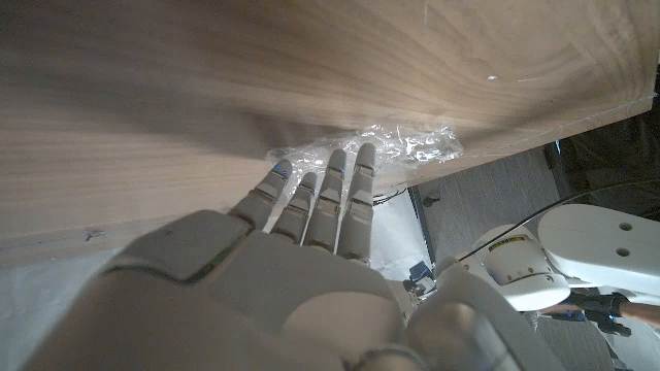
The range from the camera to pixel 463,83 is 13.9 cm.
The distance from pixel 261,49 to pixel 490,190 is 203.6 cm.
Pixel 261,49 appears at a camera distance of 7.9 cm.
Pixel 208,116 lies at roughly 11.2 cm from the camera.
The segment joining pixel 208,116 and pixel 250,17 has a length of 5.9 cm.
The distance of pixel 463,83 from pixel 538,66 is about 4.8 cm.
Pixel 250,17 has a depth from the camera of 6.7 cm.
